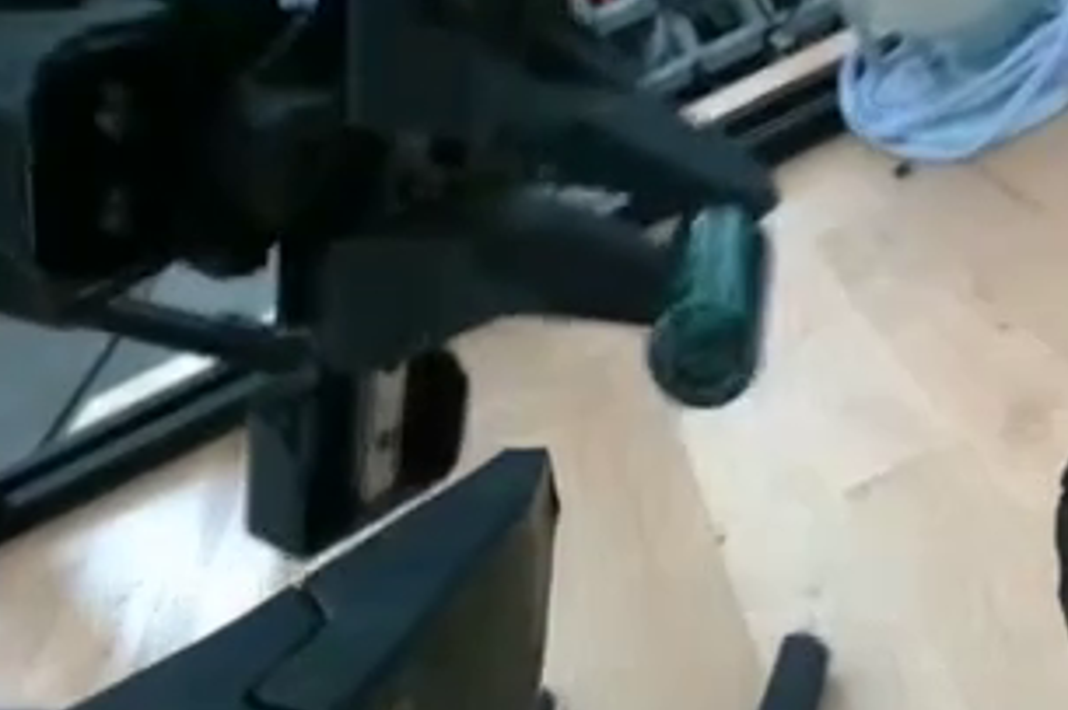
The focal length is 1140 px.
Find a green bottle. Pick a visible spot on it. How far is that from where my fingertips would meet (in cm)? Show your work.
Where the fingertips would meet: at (800, 492), depth ≈ 10.9 cm
Green bottle: at (702, 306), depth ≈ 16.6 cm
Forward = object depth - fingertip depth = 16.6 - 10.9 = 5.7 cm
Right of the fingertips ≈ -0.9 cm
Down from the fingertips ≈ -1.8 cm
Distance = sqrt(forward^2 + right^2 + down^2) = sqrt(5.7^2 + (-0.9)^2 + (-1.8)^2) = 6.0 cm
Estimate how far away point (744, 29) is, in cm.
230.0
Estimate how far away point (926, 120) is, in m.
0.590
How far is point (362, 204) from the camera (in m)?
0.220
